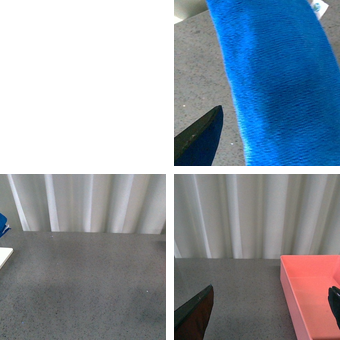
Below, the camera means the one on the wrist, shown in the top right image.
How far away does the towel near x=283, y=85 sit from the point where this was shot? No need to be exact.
Roughly 14 centimetres.
